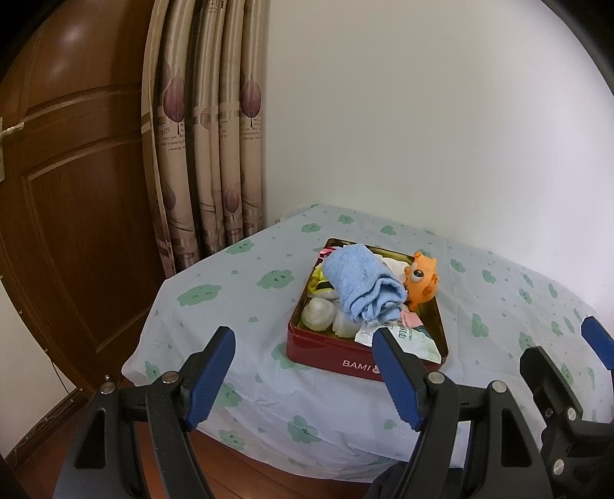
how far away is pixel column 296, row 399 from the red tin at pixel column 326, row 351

about 0.064 metres

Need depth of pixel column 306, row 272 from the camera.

about 0.419 metres

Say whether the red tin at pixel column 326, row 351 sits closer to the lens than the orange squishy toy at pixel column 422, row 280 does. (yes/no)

yes

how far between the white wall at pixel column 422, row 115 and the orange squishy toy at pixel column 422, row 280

about 0.509 metres

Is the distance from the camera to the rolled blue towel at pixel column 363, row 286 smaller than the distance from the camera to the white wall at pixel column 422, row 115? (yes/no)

yes

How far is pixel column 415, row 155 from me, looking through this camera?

about 0.559 metres

